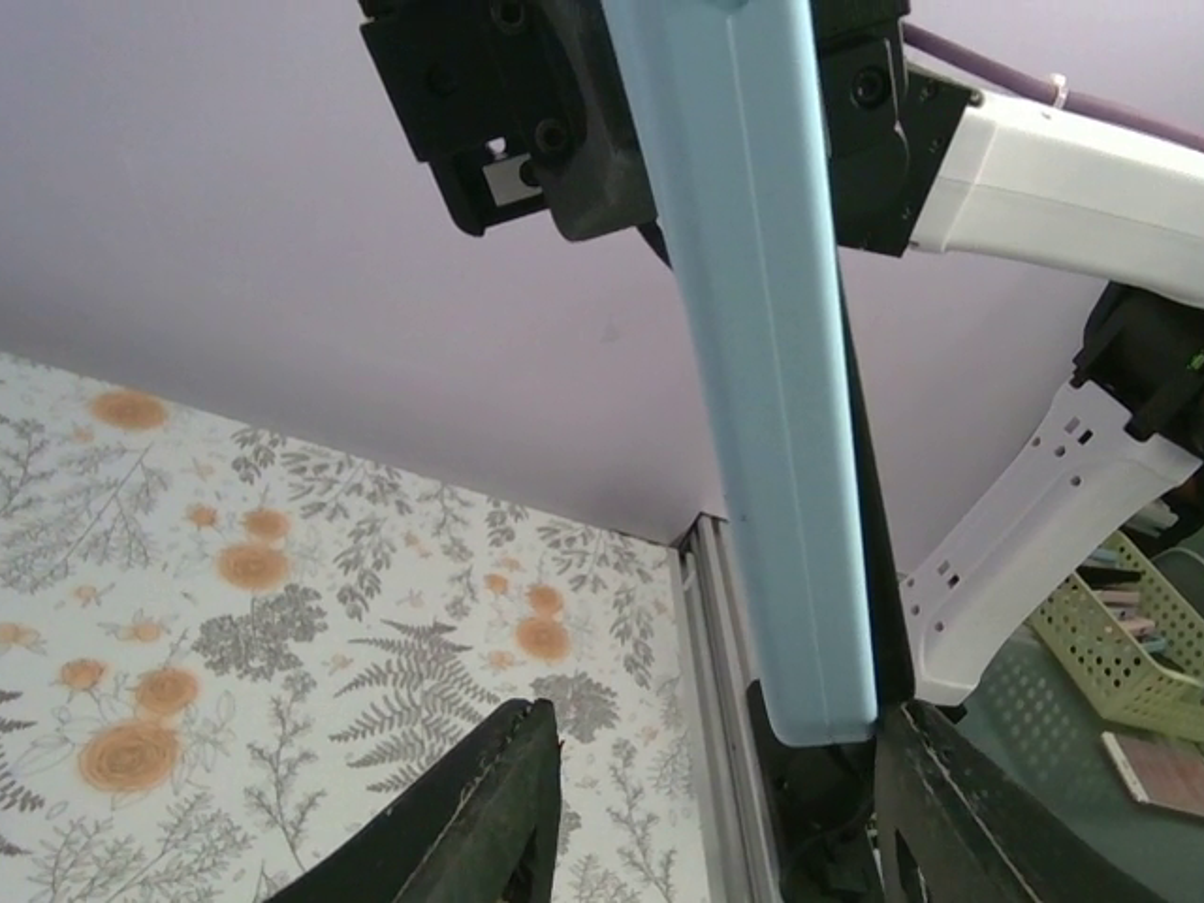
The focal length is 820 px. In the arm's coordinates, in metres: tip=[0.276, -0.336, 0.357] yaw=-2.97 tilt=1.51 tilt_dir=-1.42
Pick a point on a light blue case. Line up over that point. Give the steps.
Light blue case: at (715, 55)
Going straight down, the gripper lands at: (720, 743)
Gap right in the image ≈ -0.031 m
Gap up in the image ≈ -0.007 m, ignoring height (the point only appears above the landing spot because of the viewpoint)
Image right, in the arm's axes = (cos(yaw), sin(yaw)) = (cos(-2.97), sin(-2.97)) = (-0.985, -0.171)
Image up, in the arm's axes = (-sin(yaw), cos(yaw)) = (0.171, -0.985)
Move = gap right * image right + gap up * image up = -0.031 * (-0.985, -0.171) + (-0.007) * (0.171, -0.985) = (0.029, 0.012) m
Target = tip + move = (0.276, -0.336) + (0.029, 0.012) = (0.305, -0.324) m
Distance to move = sqrt(0.029^2 + 0.012^2) = 0.031 m
Lined up before the move (within 0.02 m)? 0.031 >= 0.02, so no
